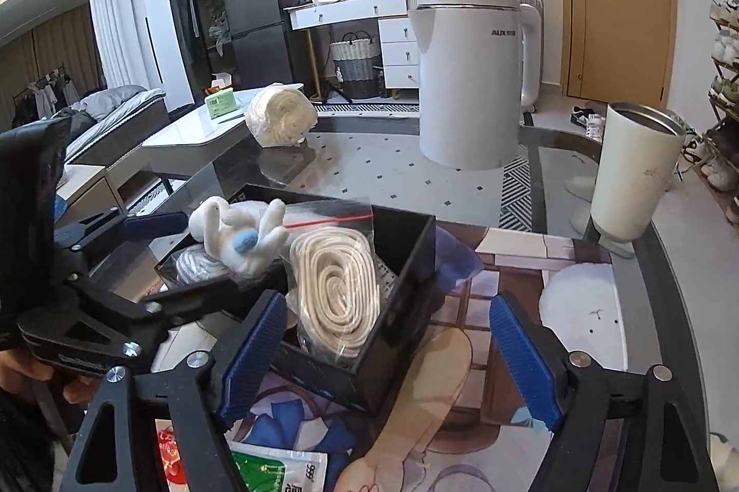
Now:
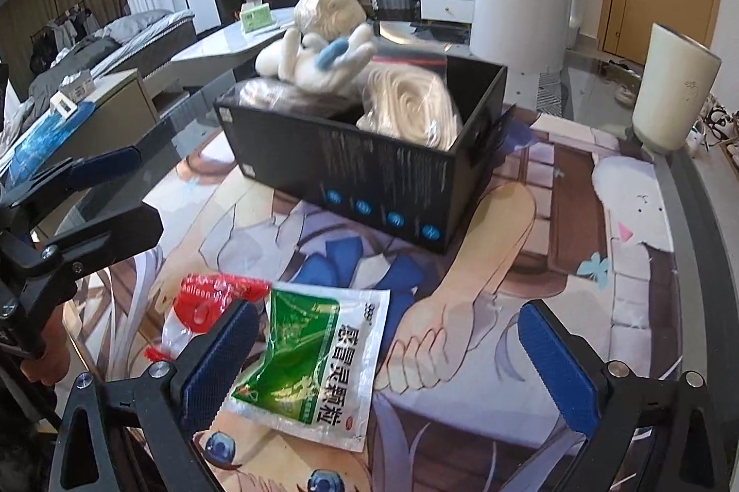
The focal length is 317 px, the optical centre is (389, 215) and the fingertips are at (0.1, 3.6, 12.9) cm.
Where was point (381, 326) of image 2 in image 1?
[321, 483]
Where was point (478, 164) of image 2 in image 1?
[400, 340]
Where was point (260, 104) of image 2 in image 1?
[192, 283]
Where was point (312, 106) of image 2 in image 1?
[240, 283]
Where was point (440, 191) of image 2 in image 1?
[353, 389]
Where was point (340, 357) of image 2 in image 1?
out of view
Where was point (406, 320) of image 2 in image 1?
[343, 478]
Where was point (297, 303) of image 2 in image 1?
[250, 463]
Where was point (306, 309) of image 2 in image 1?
[257, 469]
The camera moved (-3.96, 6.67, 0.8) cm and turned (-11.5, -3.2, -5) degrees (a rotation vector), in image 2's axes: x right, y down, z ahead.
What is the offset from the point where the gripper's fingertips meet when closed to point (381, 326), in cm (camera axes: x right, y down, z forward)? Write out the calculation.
In image 1: (321, 483)
Lens distortion: too large to triangulate
Depth by eye ≈ 15.4 cm
Right of the camera ≈ -0.4 cm
Down from the camera ≈ 5.7 cm
From the fingertips = (right, down, depth) − fingertips = (-0.4, 5.7, 15.4) − (0.1, 3.6, 12.9) = (-0.5, 2.1, 2.5) cm
If I closed now, would that point be between the fingertips? no
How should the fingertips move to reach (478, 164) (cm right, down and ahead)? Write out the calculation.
In image 1: (400, 340)
Lens distortion: small
Corrected for the turn = (400, 340) rotated by (11.5, 3.2, 5) degrees = (409, 272)
Shift in y = 272 − 164 = 108 px
Pixels from centre = 272 − 215 = 57 px
Depth = (focal length × move down − pixels from centre × move ahead) ÷ shift = (317 × 6.67 − 57 × 0.8) ÷ 108 = (2114.39 − 45.6) ÷ 108 = 2068.79 ÷ 108 = 19.2 cm
Right of the camera = (x − centre x) × depth ÷ focal length = (478 − 389) × 19.2 ÷ 317 = 5.4 cm
Down from the camera = (y − centre y) × depth ÷ focal length = (164 − 215) × 19.2 ÷ 317 = -3.1 cm
From the fingertips = (right, down, depth) − fingertips = (5.4, -3.1, 19.2) − (0.1, 3.6, 12.9) = (5.3, -6.7, 6.3) cm
If I closed now, would that point be between the fingertips? no
